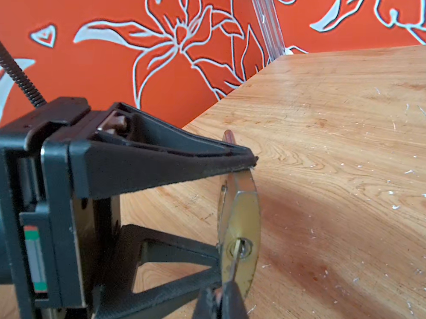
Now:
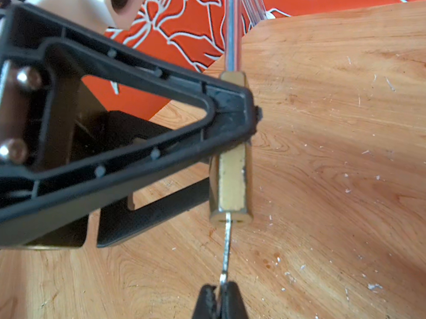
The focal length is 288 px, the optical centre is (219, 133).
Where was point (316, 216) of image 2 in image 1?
[363, 230]
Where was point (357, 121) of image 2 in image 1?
[394, 143]
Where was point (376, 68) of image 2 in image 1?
[407, 98]
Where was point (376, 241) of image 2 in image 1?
out of view
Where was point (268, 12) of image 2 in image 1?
[287, 48]
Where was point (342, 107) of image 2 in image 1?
[377, 131]
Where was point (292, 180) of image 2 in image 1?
[332, 196]
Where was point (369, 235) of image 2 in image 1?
out of view
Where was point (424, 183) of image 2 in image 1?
out of view
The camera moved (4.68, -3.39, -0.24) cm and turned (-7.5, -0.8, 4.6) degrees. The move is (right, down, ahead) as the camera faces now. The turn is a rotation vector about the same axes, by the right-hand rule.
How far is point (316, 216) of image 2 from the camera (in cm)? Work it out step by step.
Same point in image 1: (363, 230)
Lens distortion: small, but non-square pixels can throw off triangulation
Depth by eye ≈ 25.9 cm
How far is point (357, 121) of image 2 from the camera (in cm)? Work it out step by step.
Same point in image 1: (394, 143)
Lens distortion: small
With the camera's turn undone = (394, 143) rotated by (7.5, 0.8, -4.6) degrees = (400, 91)
Parallax in x = 400 - 357 = 43 px
Pixels from centre = 400 - 219 = 181 px
Depth = (focal length · move right - pixels from centre · move ahead) / parallax = (288 · 4.68 - 181 · (-0.24)) / 43 = (1347.84 - (-43.44)) / 43 = 1391.28 / 43 = 32.4 cm
